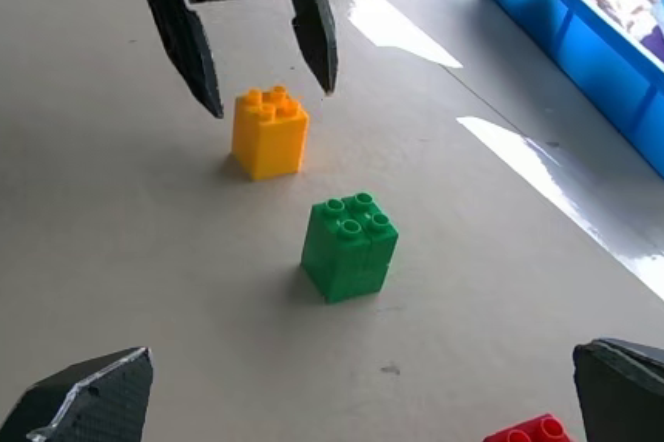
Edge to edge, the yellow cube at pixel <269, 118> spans 4 centimeters.
